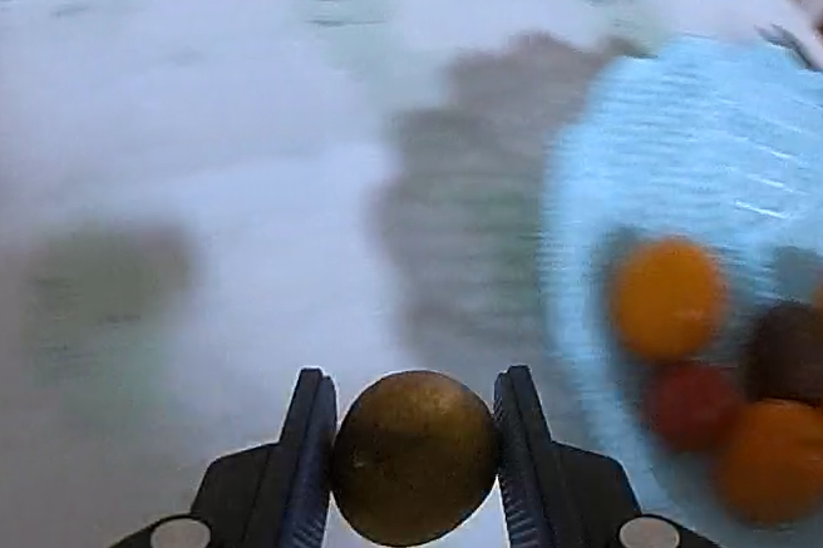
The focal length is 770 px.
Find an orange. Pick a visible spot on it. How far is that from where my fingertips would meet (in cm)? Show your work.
Where the fingertips would meet: pixel (413, 397), depth ≈ 13.1 cm
Orange: pixel (669, 297), depth ≈ 22.7 cm
Ahead = object depth − fingertip depth = 22.7 − 13.1 = 9.6 cm
Right of the fingertips ≈ 7.8 cm
Down from the fingertips ≈ -0.4 cm
Straight-line distance = √(ahead² + right² + down²) = √(9.6² + 7.8² + (-0.4)²) = 12.4 cm
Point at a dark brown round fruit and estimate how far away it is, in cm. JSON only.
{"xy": [418, 439], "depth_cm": 10.4}
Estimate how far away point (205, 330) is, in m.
0.22
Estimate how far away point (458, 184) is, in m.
0.27
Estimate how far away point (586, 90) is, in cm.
31.6
